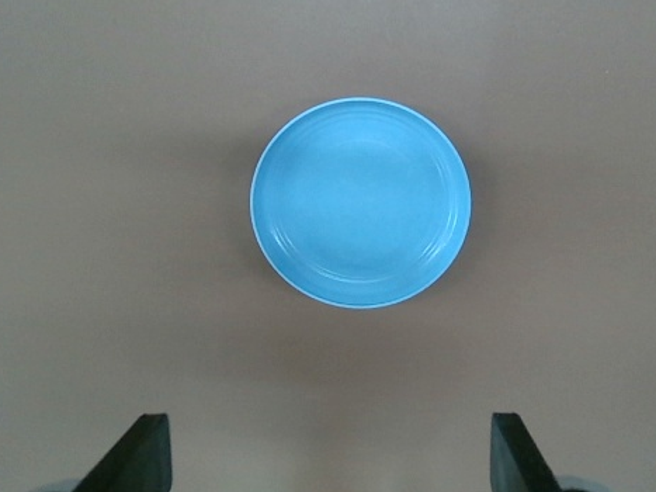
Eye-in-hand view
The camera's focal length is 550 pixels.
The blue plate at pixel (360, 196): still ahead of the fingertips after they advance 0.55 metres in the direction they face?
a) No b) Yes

a

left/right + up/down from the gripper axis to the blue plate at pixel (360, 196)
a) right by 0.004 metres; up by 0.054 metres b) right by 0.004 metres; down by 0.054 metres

a

